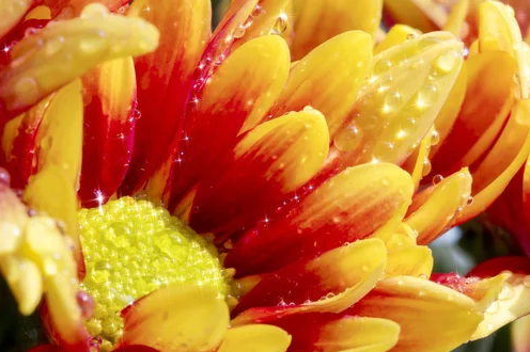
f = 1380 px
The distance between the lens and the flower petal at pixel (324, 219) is 0.125 m.
